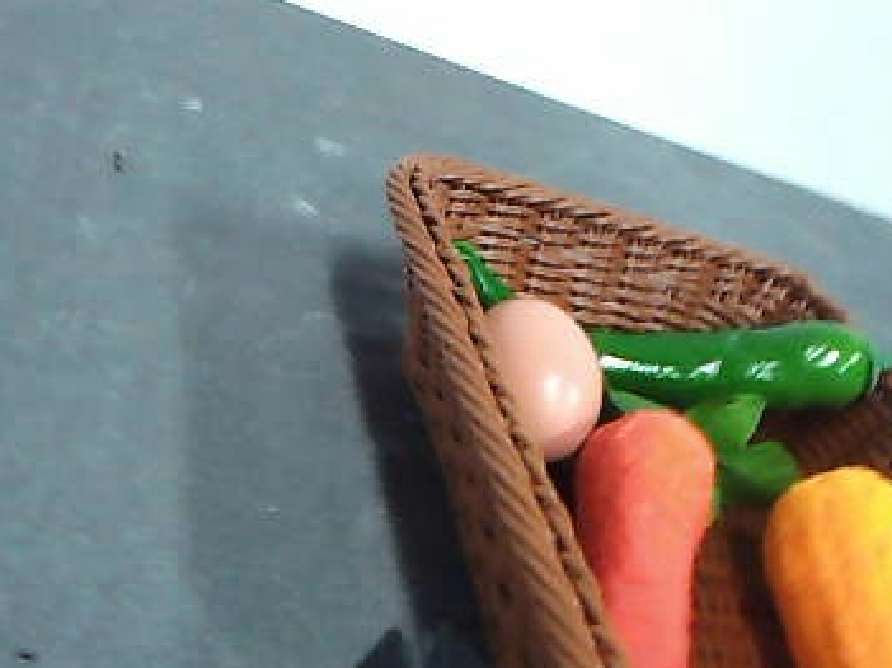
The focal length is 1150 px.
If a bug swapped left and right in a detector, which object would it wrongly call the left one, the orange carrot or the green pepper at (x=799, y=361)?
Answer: The green pepper
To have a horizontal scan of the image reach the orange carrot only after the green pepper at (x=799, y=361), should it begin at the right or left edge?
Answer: Right
